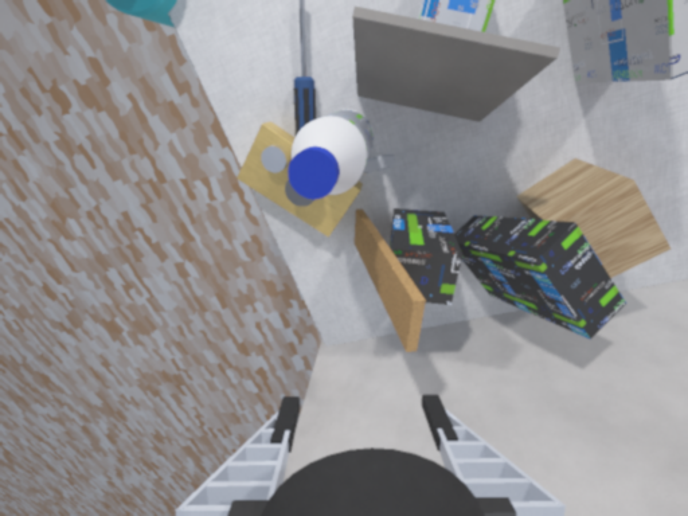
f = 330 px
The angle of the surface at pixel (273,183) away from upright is 90°.
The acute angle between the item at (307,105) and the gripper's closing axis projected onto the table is 88°.
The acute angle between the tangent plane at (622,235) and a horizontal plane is 0°.
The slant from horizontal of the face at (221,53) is 0°.
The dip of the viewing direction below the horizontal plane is 62°.
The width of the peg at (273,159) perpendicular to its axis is 2.6 cm.
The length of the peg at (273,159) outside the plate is 1.2 cm.
